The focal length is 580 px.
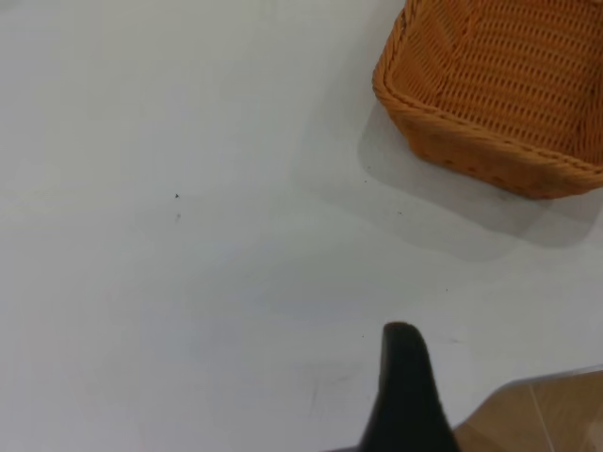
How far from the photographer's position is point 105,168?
0.521 meters

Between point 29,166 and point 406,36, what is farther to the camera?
point 29,166

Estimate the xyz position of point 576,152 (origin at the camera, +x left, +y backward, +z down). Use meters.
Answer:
(-0.221, -0.481, -0.067)

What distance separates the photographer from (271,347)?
17.20 inches

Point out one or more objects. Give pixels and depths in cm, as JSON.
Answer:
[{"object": "tan floor", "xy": [537, 414], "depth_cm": 40.5}]

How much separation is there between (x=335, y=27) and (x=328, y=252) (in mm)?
245

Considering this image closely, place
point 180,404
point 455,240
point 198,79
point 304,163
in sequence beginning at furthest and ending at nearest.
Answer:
point 198,79, point 304,163, point 455,240, point 180,404

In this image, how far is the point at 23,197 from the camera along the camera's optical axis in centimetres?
51.2

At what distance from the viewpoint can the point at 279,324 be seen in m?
0.445

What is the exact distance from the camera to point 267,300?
454mm

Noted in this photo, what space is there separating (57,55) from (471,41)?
40.5 centimetres

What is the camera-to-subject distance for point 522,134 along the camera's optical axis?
1.628 ft

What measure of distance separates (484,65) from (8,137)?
1.454 feet

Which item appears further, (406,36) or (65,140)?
(65,140)

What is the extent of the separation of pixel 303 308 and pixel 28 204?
26.1cm

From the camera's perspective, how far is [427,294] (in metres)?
0.448

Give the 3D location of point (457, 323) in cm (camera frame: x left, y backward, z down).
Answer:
(-11.3, -43.6, 6.8)

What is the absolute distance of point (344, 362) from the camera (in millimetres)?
427
